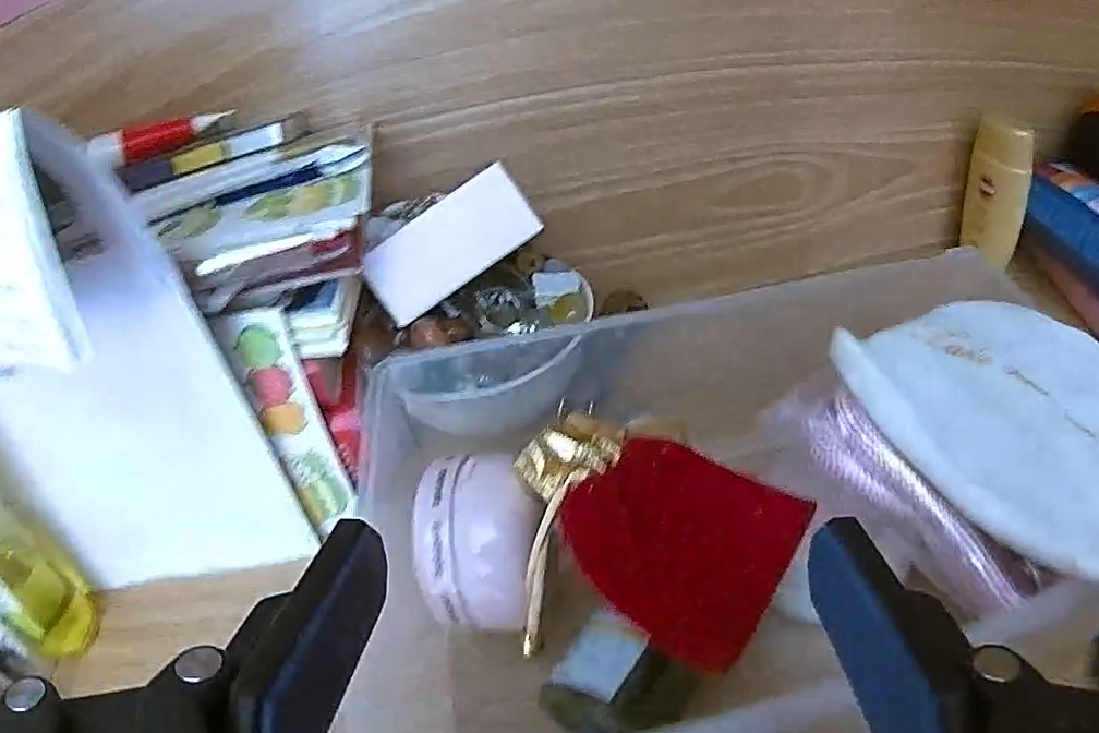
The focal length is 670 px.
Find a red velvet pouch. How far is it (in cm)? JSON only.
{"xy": [676, 541], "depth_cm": 18.9}
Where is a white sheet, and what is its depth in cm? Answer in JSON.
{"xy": [142, 434], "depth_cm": 21.1}
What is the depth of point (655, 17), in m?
0.294
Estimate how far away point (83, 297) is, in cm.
17.3
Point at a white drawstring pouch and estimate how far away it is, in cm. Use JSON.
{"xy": [1003, 434], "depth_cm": 16.8}
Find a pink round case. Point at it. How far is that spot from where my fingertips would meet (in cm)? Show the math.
Where the fingertips would meet: pixel (598, 529), depth ≈ 13.1 cm
Pink round case: pixel (469, 541), depth ≈ 19.2 cm
Ahead = object depth - fingertip depth = 19.2 - 13.1 = 6.1 cm
Right of the fingertips ≈ -3.9 cm
Down from the fingertips ≈ 2.1 cm
Total distance = √(ahead² + right² + down²) = √(6.1² + (-3.9)² + 2.1²) = 7.5 cm
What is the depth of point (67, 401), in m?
0.195
